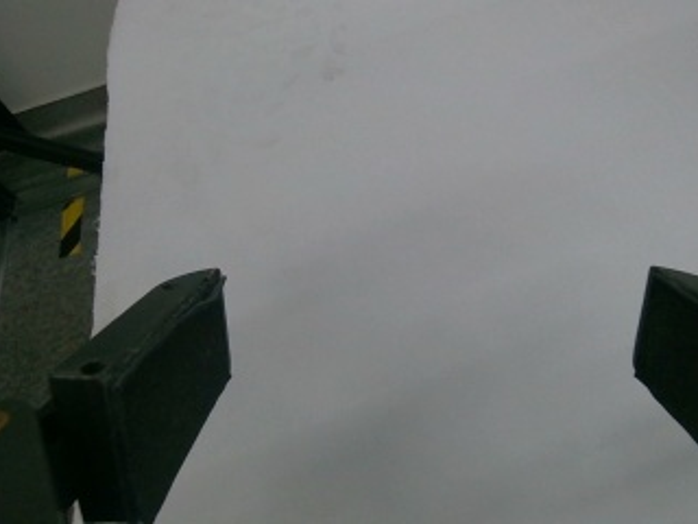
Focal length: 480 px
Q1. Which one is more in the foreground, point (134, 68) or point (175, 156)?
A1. Point (175, 156).

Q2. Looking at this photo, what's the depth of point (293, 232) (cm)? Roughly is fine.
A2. 19 cm.

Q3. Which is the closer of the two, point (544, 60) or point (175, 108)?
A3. Point (544, 60).

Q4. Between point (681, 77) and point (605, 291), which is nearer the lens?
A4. Point (605, 291).

